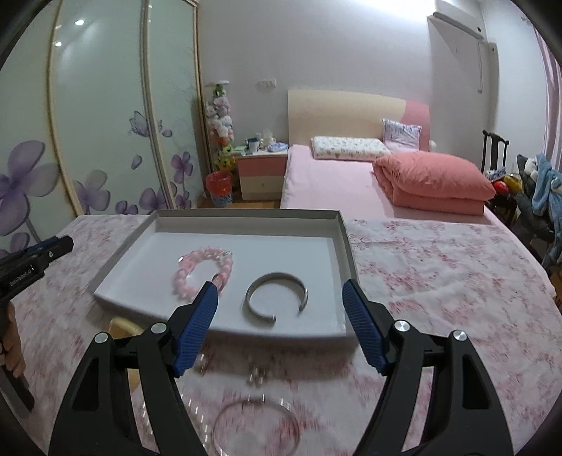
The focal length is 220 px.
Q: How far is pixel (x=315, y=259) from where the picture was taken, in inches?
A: 11.2 in
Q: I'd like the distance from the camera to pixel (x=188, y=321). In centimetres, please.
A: 7.7 cm
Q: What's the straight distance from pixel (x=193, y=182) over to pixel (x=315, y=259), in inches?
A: 74.4 in
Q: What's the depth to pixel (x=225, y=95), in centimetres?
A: 170.6 cm
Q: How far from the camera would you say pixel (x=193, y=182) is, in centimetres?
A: 189.4 cm
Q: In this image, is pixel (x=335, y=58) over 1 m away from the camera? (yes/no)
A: Yes
